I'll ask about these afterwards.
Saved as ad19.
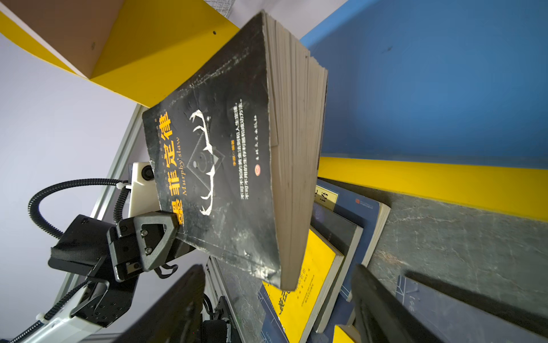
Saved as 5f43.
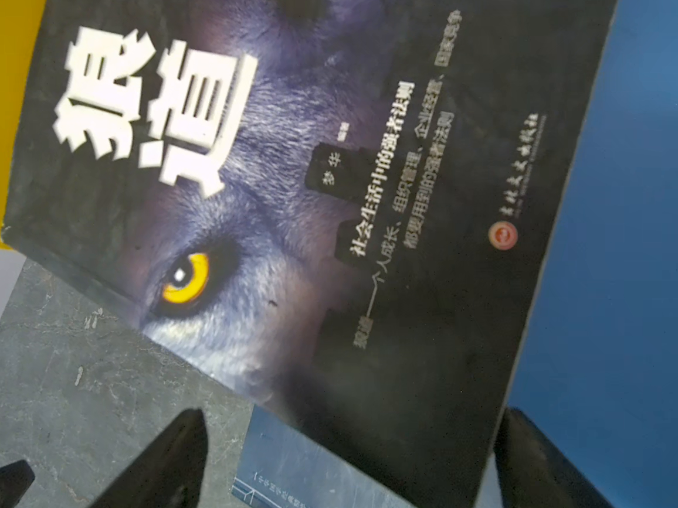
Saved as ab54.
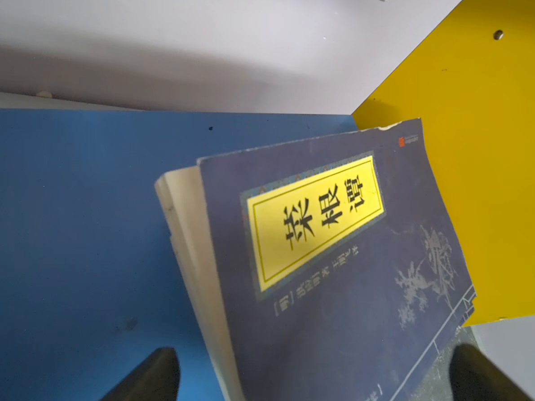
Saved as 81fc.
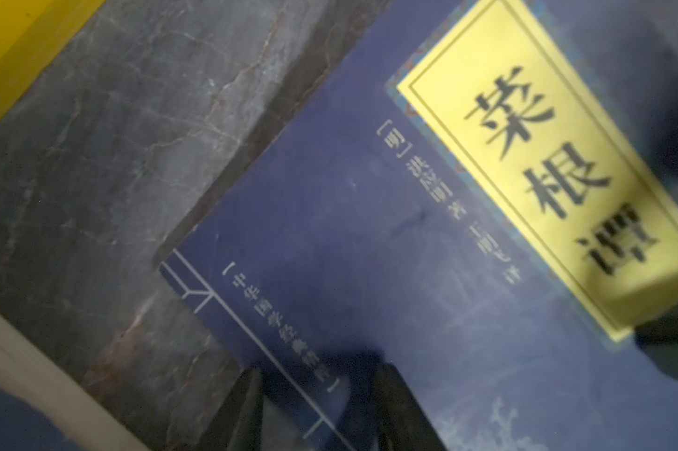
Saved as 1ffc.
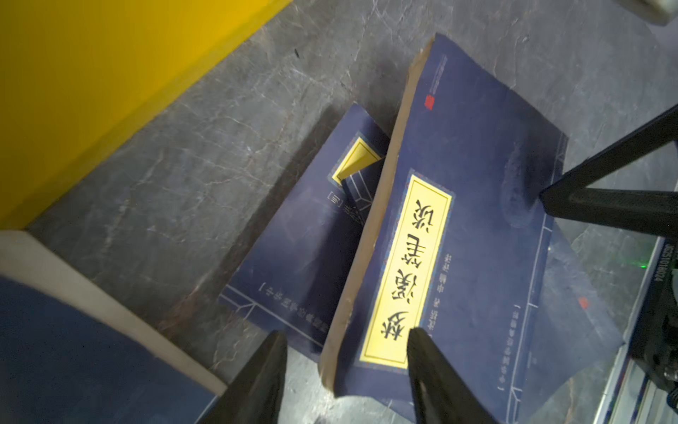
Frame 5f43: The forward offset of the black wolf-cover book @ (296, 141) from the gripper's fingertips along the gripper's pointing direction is 1.8 inches.
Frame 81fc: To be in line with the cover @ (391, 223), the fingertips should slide 0.9 inches right.
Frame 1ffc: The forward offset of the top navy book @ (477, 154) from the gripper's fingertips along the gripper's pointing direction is 3.2 inches.
